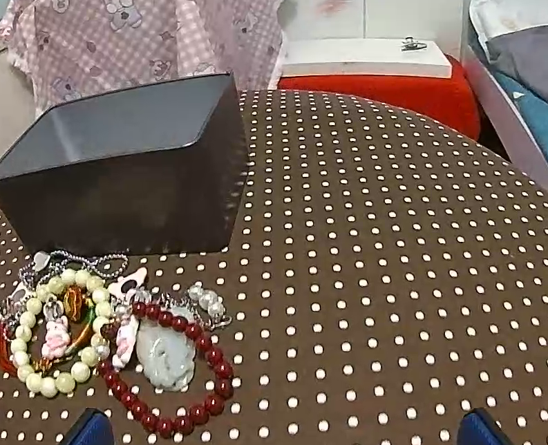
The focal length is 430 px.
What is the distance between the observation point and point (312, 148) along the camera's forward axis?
0.30 meters

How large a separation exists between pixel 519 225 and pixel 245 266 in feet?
0.53

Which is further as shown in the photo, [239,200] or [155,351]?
[239,200]

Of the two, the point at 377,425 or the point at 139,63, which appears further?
the point at 139,63

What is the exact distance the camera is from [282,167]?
288 millimetres

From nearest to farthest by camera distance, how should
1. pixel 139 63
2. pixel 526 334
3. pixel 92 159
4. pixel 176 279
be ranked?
pixel 526 334 → pixel 92 159 → pixel 176 279 → pixel 139 63

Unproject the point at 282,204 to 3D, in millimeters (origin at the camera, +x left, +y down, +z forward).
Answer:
(-5, -11, 257)

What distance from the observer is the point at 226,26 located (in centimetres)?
102.7

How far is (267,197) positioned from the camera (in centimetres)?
26.4

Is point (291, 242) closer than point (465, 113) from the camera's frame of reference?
Yes

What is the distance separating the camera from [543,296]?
0.602 feet

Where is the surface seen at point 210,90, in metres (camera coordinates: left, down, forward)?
(0.037, -0.078, 0.241)

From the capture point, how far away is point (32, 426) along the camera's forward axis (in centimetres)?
16.1

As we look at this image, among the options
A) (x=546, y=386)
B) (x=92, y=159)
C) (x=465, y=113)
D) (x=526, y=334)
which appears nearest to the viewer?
(x=546, y=386)

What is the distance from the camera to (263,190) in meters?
0.27

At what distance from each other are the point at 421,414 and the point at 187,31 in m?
0.88

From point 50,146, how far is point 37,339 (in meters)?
0.11

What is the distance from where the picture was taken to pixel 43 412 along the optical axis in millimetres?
167

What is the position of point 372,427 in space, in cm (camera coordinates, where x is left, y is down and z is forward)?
(-3.8, 7.8, 14.7)

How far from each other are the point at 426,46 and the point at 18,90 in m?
1.28

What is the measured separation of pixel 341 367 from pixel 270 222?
4.01 inches

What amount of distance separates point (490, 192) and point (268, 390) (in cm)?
18.6

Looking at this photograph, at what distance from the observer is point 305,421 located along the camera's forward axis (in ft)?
0.50
